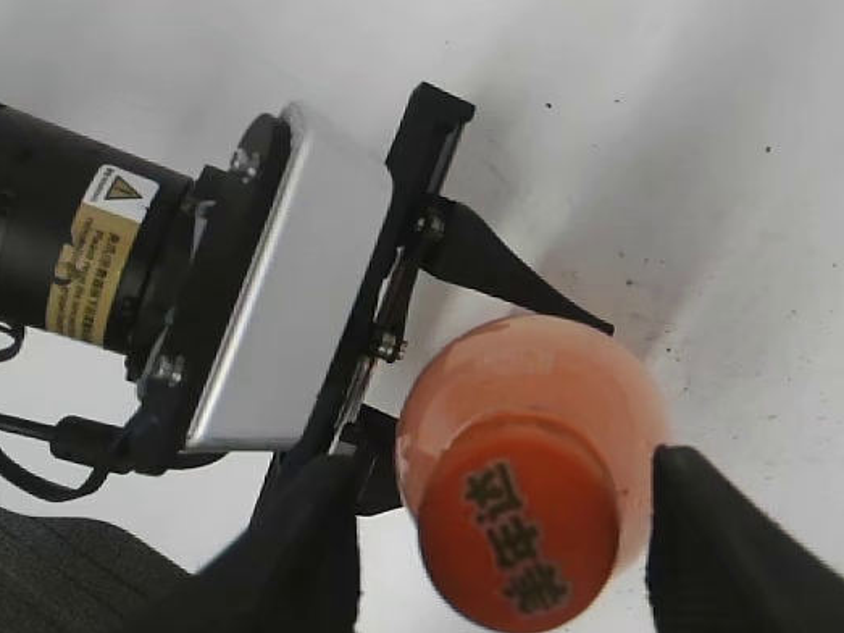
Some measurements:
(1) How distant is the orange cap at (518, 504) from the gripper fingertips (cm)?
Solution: approximately 1.0 cm
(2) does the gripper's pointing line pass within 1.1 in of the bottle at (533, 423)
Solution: yes
